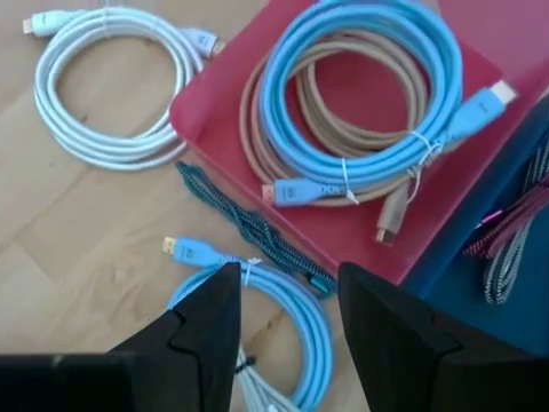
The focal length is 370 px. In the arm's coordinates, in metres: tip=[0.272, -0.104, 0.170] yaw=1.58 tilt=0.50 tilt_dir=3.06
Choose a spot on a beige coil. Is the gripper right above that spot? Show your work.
Beige coil: at (343, 144)
Where the gripper would land: (258, 270)
Gap right in the image: about 0.070 m
Gap up in the image: about 0.099 m
Image right, in the arm's axes = (cos(yaw), sin(yaw)) = (cos(1.58), sin(1.58)) = (-0.009, 1.000)
Image up, in the arm's axes = (-sin(yaw), cos(yaw)) = (-1.000, -0.009)
Move = gap right * image right + gap up * image up = 0.070 * (-0.009, 1.000) + 0.099 * (-1.000, -0.009) = (-0.100, 0.069) m
Target = tip + move = (0.272, -0.104) + (-0.100, 0.069) = (0.172, -0.035) m
Length of the move = sqrt((-0.100)^2 + 0.069^2) = 0.121 m
Lined up (within 0.02 m)? 0.121 >= 0.02, so no
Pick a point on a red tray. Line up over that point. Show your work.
Red tray: at (525, 69)
Where the gripper would land: (258, 270)
Gap right in the image: about 0.227 m
Gap up in the image: about 0.165 m
Image right, in the arm's axes = (cos(yaw), sin(yaw)) = (cos(1.58), sin(1.58)) = (-0.009, 1.000)
Image up, in the arm's axes = (-sin(yaw), cos(yaw)) = (-1.000, -0.009)
Move = gap right * image right + gap up * image up = 0.227 * (-0.009, 1.000) + 0.165 * (-1.000, -0.009) = (-0.167, 0.226) m
Target = tip + move = (0.272, -0.104) + (-0.167, 0.226) = (0.105, 0.122) m
Length of the move = sqrt((-0.167)^2 + 0.226^2) = 0.281 m
Already lined up (within 0.02 m)? 0.281 >= 0.02, so no
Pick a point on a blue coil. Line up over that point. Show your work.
Blue coil: at (365, 79)
Where the gripper would land: (258, 270)
Gap right in the image: about 0.095 m
Gap up in the image: about 0.162 m
Image right, in the arm's axes = (cos(yaw), sin(yaw)) = (cos(1.58), sin(1.58)) = (-0.009, 1.000)
Image up, in the arm's axes = (-sin(yaw), cos(yaw)) = (-1.000, -0.009)
Move = gap right * image right + gap up * image up = 0.095 * (-0.009, 1.000) + 0.162 * (-1.000, -0.009) = (-0.163, 0.094) m
Target = tip + move = (0.272, -0.104) + (-0.163, 0.094) = (0.109, -0.010) m
Length of the move = sqrt((-0.163)^2 + 0.094^2) = 0.188 m
Already lined up (within 0.02 m)? 0.188 >= 0.02, so no
